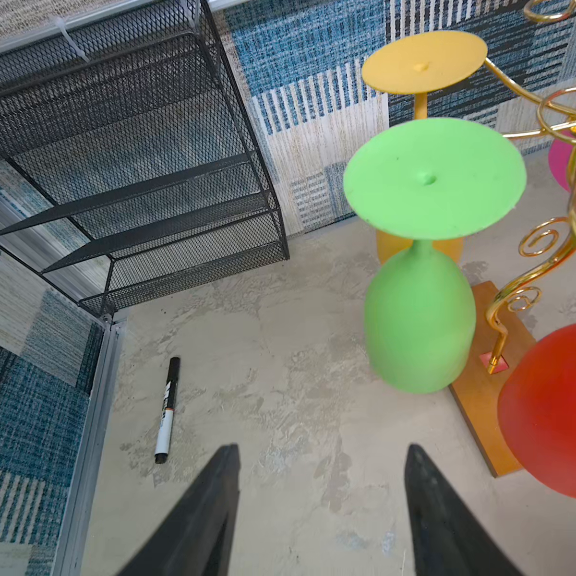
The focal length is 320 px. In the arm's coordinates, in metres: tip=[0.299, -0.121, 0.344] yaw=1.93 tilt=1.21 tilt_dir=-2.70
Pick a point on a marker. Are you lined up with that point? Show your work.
Marker: pixel (162, 449)
Spot straight below the gripper: (379, 553)
Error right in the image ≈ -0.277 m
Error up in the image ≈ 0.108 m
Image right, in the arm's axes = (cos(yaw), sin(yaw)) = (cos(1.93), sin(1.93)) = (-0.352, 0.936)
Image up, in the arm's axes = (-sin(yaw), cos(yaw)) = (-0.936, -0.352)
Move = error right × image right + error up × image up = -0.277 × (-0.352, 0.936) + 0.108 × (-0.936, -0.352) = (-0.004, -0.297) m
Goal = tip + move = (0.299, -0.121) + (-0.004, -0.297) = (0.295, -0.418) m
Distance to move = √((-0.004)² + (-0.297)²) = 0.297 m
Lined up (within 0.02 m)? 0.297 ≥ 0.02, so no
